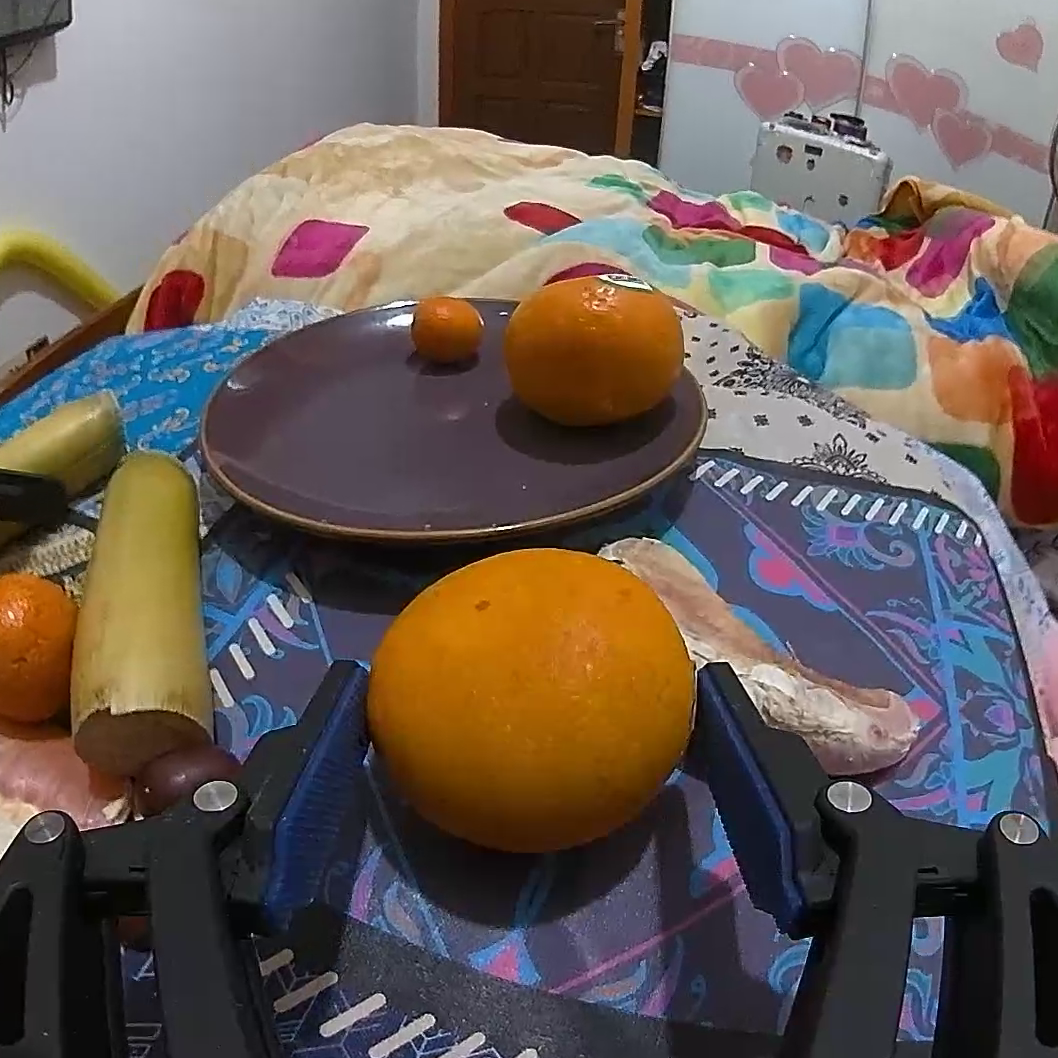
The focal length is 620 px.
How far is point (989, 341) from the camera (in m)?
0.423
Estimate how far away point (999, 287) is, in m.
0.492
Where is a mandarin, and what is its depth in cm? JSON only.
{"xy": [19, 635], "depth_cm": 10.5}
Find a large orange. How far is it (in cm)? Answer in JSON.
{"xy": [530, 693], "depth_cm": 9.2}
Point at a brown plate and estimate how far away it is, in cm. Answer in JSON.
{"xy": [330, 432], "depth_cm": 23.0}
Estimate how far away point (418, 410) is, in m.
0.246
